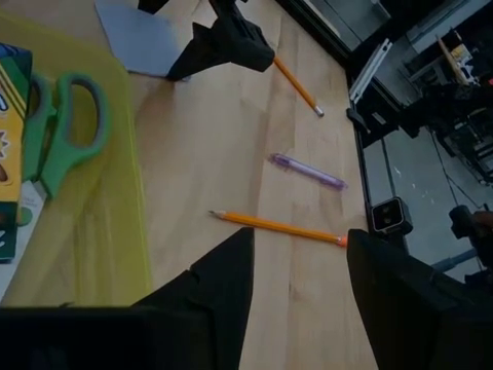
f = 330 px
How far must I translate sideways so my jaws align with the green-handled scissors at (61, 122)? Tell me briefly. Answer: 15.6 cm left, roughly.
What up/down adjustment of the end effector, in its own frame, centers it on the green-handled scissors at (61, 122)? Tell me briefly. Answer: Go 2.1 cm up.
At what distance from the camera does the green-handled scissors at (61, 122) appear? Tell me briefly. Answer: Depth: 22.5 cm.
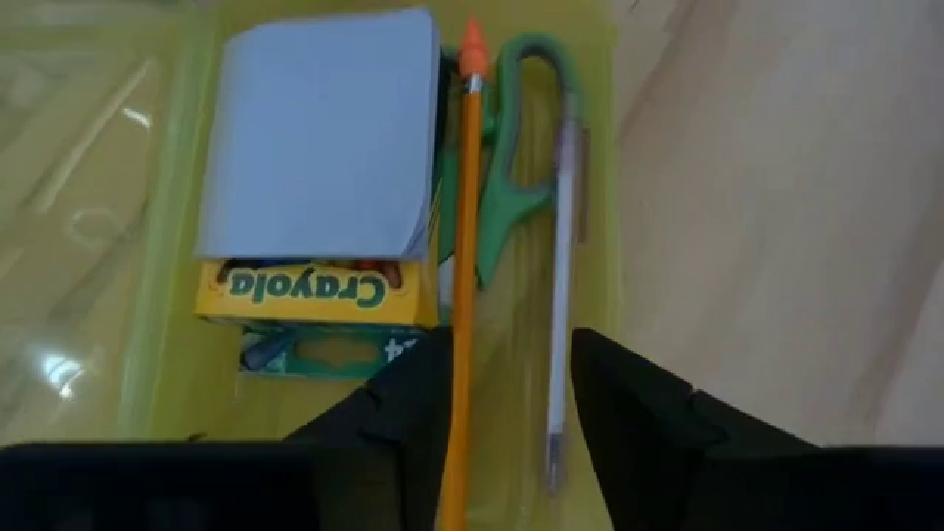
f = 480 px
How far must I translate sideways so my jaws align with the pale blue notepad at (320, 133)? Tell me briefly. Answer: 6.1 cm left, roughly.
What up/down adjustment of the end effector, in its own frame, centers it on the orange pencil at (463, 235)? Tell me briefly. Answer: Go 0.8 cm up.
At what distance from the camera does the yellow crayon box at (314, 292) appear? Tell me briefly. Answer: Depth: 15.5 cm.
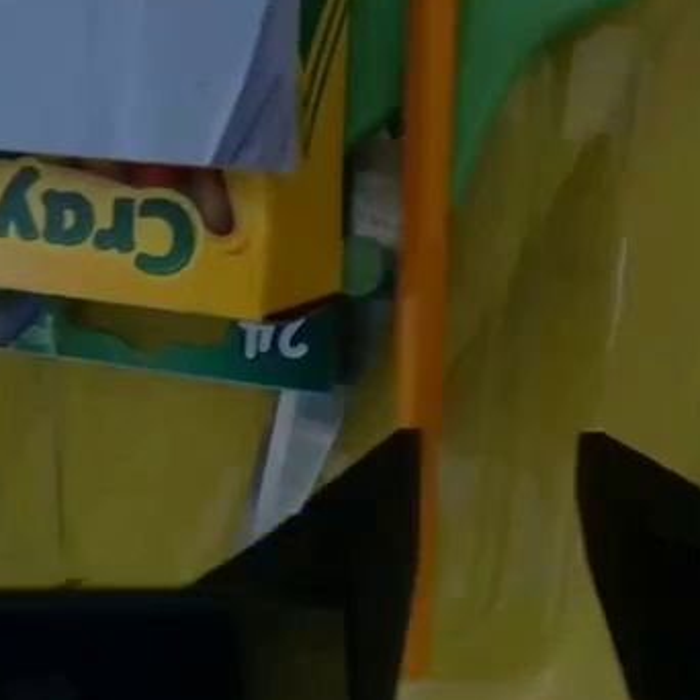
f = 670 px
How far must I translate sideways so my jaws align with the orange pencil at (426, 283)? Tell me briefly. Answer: 1.3 cm left, roughly.
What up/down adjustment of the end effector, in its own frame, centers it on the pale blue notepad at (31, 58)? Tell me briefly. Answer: Go 6.2 cm up.
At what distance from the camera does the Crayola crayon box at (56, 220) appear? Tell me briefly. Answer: Depth: 9.2 cm.
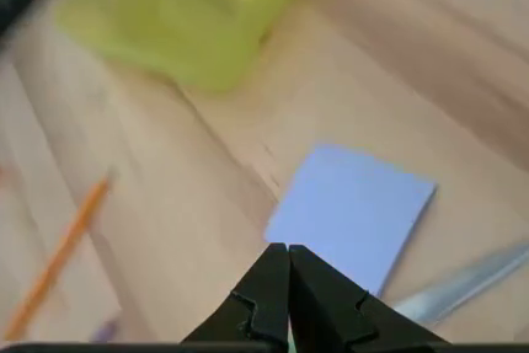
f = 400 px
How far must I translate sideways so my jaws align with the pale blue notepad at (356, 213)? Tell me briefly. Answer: 4.9 cm right, roughly.
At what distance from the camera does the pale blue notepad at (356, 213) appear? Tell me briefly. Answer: Depth: 22.9 cm.
